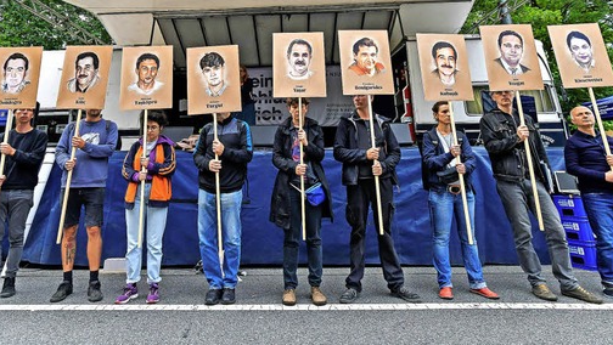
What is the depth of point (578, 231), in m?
3.996
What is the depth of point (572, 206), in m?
4.086
